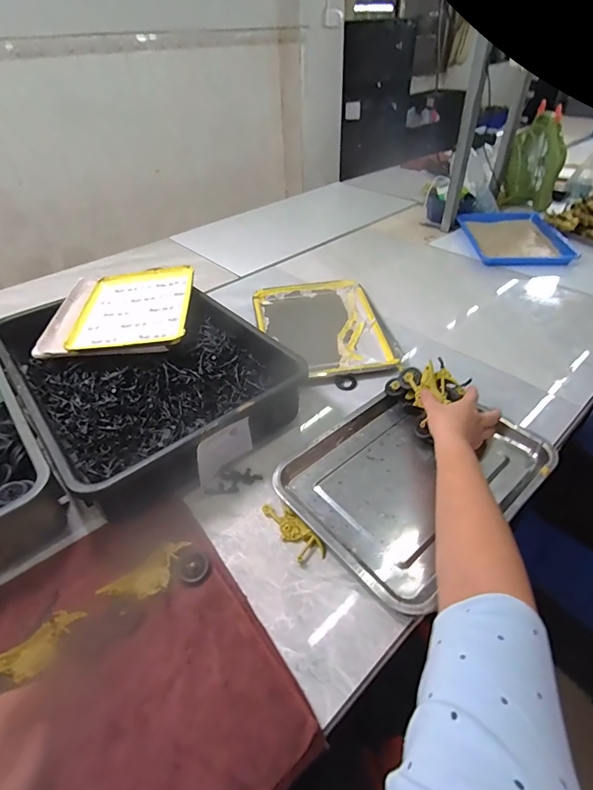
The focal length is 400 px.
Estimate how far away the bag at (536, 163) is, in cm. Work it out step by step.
Edge pixels: (545, 101), (516, 207)
True span ≈ 36.2 cm
Span in pixels = √((545 − 516)² + (207 − 101)²) = 110 px
Depth = focal length × true span ÷ span in pixels = 400 × 36.2 ÷ 110 = 131.6 cm
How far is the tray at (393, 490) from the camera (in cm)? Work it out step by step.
Edge pixels: (523, 428), (378, 600)
True span ≈ 32.1 cm
Span in pixels = √((523 − 378)² + (600 − 428)²) = 225 px
Depth = focal length × true span ÷ span in pixels = 400 × 32.1 ÷ 225 = 57.1 cm
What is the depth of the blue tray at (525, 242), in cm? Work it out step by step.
Edge pixels: (458, 218), (577, 257)
True span ≈ 37.5 cm
Span in pixels = √((577 − 458)² + (257 − 218)²) = 125 px
Depth = focal length × true span ÷ span in pixels = 400 × 37.5 ÷ 125 = 120.0 cm
